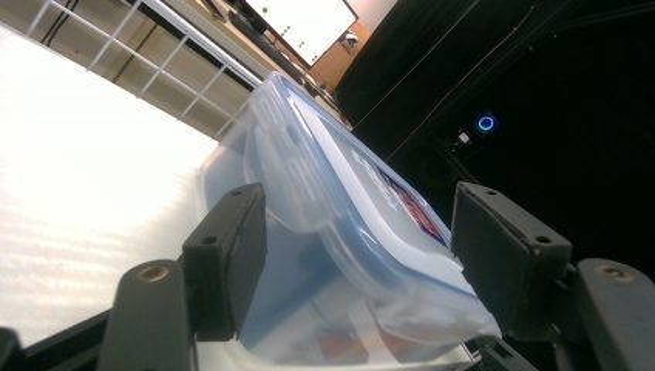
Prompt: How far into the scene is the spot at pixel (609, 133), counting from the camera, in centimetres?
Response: 104.7 cm

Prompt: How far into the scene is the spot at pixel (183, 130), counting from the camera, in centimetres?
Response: 22.1 cm

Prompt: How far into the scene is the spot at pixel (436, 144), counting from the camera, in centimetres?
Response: 134.2 cm

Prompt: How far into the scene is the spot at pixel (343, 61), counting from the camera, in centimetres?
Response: 216.7 cm

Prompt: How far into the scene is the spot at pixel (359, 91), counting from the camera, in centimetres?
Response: 190.8 cm

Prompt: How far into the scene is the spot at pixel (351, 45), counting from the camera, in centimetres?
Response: 214.5 cm

